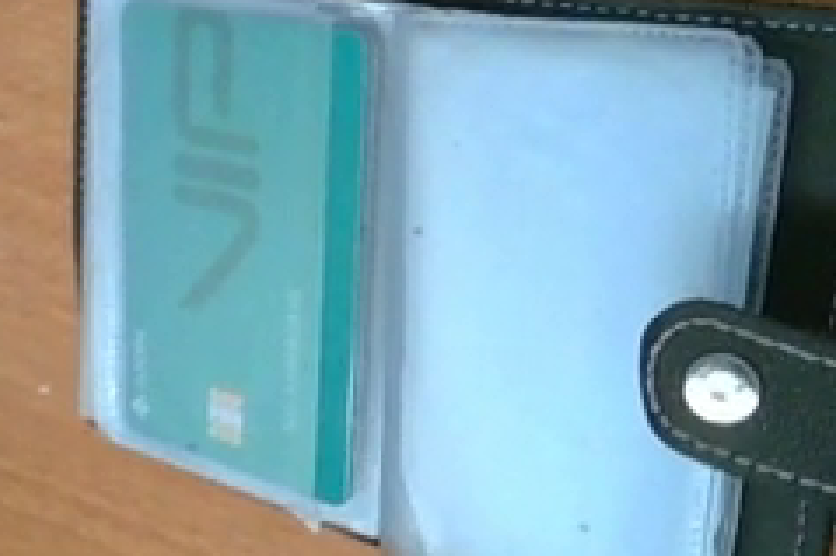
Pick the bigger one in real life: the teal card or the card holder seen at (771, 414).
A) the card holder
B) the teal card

A

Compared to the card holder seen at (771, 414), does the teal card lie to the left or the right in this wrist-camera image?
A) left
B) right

A

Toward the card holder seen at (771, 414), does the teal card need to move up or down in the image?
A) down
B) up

A

